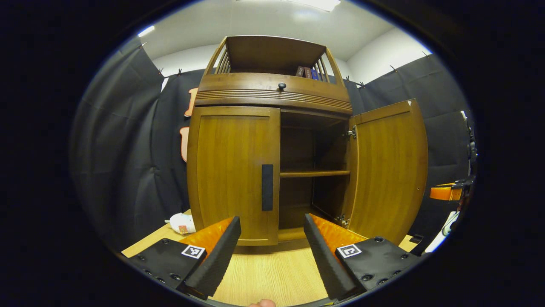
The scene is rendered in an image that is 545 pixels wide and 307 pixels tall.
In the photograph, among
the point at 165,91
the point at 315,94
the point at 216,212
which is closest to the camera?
the point at 216,212

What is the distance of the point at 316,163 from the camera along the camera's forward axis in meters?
0.775

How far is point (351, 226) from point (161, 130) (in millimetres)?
1406

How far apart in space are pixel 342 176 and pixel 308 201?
0.399 meters

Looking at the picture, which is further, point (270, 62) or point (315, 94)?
point (270, 62)

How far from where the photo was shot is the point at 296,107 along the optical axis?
42.4cm

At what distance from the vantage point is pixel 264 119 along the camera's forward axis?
0.406 metres

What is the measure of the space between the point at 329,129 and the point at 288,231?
0.567 metres

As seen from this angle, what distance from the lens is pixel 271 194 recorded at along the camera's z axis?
0.367 metres

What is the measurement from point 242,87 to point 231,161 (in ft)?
0.923

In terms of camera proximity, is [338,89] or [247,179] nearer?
[247,179]

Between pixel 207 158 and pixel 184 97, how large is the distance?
0.942 m

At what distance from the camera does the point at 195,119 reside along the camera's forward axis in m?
0.367

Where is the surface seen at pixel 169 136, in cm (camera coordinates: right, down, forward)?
(-84.4, -17.7, 89.1)

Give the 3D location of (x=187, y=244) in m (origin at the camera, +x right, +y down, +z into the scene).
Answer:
(-0.065, 0.077, 0.068)

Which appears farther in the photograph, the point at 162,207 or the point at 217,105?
the point at 162,207

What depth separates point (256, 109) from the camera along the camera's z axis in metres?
0.402

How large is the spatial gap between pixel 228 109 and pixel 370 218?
23.95 inches

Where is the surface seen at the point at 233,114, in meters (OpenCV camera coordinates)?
(-0.118, -0.141, 0.390)

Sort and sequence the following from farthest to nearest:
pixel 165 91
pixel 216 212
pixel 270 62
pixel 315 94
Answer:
pixel 165 91 → pixel 270 62 → pixel 315 94 → pixel 216 212

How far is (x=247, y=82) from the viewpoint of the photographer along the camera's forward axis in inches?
15.89

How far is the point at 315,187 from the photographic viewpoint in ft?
2.586

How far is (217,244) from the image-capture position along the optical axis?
79 millimetres
